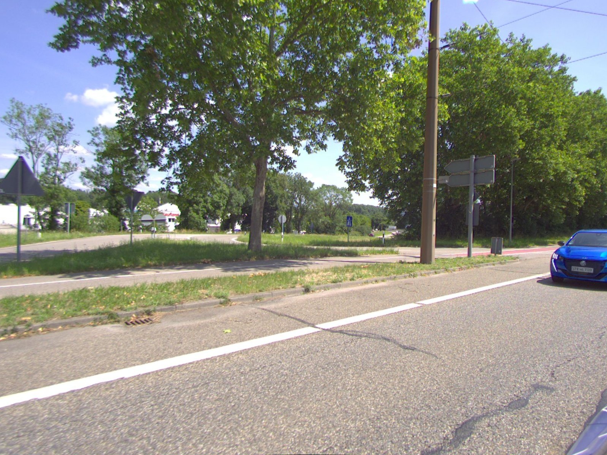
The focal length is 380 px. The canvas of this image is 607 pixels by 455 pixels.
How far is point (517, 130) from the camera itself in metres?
26.9

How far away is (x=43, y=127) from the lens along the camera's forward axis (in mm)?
44578

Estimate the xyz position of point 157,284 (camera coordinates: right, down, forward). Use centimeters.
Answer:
(-302, 114, 788)

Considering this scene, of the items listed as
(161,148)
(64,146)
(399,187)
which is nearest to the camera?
(161,148)

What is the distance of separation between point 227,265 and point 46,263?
15.4 feet

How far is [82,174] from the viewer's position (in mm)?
50895

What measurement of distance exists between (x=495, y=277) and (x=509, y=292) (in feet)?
8.56

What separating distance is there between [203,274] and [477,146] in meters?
24.9

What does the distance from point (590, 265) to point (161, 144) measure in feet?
52.7

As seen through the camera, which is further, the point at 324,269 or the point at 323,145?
the point at 323,145

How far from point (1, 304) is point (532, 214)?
45.4m

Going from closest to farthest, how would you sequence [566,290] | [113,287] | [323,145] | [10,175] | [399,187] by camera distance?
[113,287]
[566,290]
[10,175]
[323,145]
[399,187]

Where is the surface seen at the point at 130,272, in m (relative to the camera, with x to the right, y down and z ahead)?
(-4.41, 1.10, 9.72)

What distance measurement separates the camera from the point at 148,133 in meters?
14.0

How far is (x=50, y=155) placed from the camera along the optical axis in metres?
43.0

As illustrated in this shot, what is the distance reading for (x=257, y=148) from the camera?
11.7 meters

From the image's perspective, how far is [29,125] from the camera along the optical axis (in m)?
44.2

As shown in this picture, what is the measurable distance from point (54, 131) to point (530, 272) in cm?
4790

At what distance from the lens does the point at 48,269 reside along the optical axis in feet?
31.6

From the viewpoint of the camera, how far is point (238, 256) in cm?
1324

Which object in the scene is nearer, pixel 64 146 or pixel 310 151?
pixel 310 151

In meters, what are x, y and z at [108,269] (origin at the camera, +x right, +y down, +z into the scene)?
(-5.32, 1.10, 10.41)

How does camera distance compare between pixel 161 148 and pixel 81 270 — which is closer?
pixel 81 270
